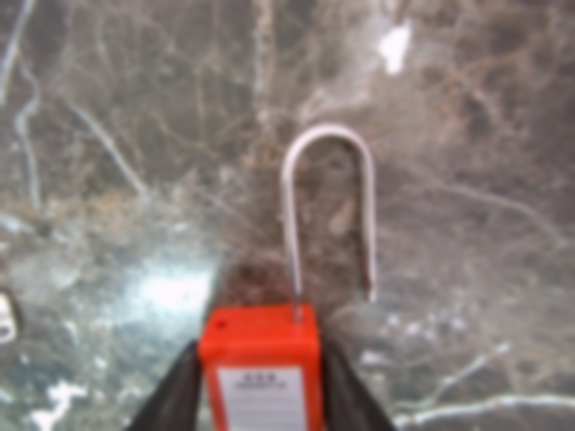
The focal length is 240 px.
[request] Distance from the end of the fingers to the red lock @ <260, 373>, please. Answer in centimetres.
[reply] 1.7 centimeters.
